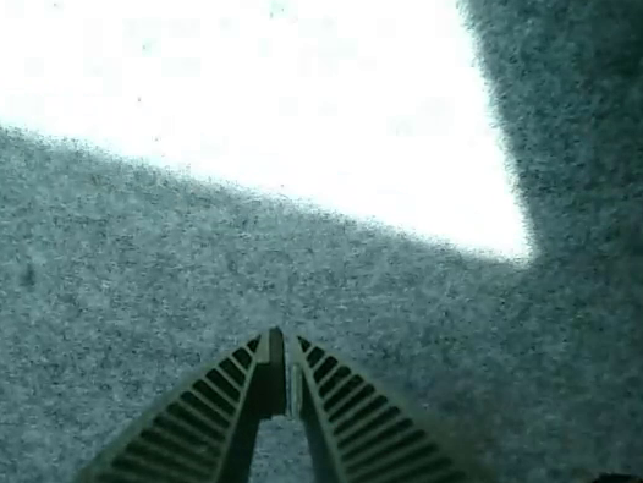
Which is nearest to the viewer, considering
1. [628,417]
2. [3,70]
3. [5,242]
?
[3,70]

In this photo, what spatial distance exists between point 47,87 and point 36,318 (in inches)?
3.31

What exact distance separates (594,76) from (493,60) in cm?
3.1

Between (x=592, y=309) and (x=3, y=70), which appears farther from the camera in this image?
(x=592, y=309)

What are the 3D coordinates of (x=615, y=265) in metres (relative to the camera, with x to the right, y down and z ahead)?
(0.102, 0.009, 0.193)

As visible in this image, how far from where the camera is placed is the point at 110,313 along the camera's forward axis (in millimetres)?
201

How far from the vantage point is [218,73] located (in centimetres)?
17.0

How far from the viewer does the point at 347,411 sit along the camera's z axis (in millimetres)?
100

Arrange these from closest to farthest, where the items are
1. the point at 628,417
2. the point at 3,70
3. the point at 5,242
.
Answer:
the point at 3,70 → the point at 5,242 → the point at 628,417

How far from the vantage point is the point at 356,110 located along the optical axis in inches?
6.84

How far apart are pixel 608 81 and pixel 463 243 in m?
0.066

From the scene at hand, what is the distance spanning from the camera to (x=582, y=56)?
168mm

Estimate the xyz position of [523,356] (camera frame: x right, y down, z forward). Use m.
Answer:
(0.076, 0.043, 0.207)

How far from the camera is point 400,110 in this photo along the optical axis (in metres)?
0.174

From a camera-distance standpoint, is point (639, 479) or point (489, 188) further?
point (639, 479)

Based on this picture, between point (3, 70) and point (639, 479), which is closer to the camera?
point (3, 70)

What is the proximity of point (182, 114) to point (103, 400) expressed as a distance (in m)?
0.118

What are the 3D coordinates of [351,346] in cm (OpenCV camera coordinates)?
(1.1, 3.9, 20.6)

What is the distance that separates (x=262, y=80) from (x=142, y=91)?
0.037m

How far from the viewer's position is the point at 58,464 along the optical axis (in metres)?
0.227

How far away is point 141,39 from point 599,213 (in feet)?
0.514

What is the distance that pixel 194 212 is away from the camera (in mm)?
186

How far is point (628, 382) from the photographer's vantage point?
20.8 centimetres
